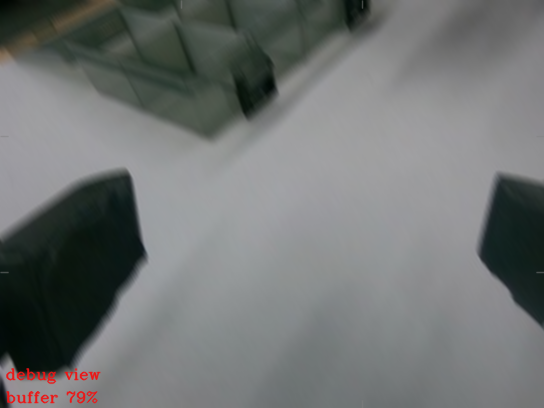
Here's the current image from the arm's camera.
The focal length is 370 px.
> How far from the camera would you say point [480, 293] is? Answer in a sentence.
The photo places point [480, 293] at a depth of 5.2 inches.
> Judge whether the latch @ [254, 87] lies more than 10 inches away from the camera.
nope
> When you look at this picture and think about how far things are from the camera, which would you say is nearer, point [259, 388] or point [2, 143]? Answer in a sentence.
Between point [259, 388] and point [2, 143], the one that comes first in depth is point [259, 388].
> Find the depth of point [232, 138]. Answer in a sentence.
From where the picture was taken, point [232, 138] is about 8.5 inches away.
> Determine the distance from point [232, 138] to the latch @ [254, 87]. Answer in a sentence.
The latch @ [254, 87] lies at a distance from point [232, 138] of about 1.3 inches.
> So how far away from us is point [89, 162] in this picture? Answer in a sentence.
In camera coordinates, point [89, 162] has a depth of 8.9 inches.
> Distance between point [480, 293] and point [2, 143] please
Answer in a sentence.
Between point [480, 293] and point [2, 143], the distance is 11.8 inches.
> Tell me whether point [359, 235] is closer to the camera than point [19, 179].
yep
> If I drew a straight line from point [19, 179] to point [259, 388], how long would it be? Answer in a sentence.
The 3D distance between point [19, 179] and point [259, 388] comes to 7.7 inches.
